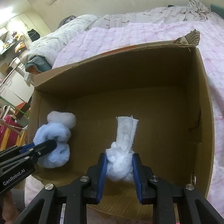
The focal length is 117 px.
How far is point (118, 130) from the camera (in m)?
0.121
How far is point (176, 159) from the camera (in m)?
0.167
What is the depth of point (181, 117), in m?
0.172
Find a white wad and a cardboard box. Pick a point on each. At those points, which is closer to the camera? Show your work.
White wad: at (121, 159), depth ≈ 10.8 cm
Cardboard box: at (204, 102), depth ≈ 8.7 cm
Compare the depths: 8.7 < 10.8
Closer: cardboard box
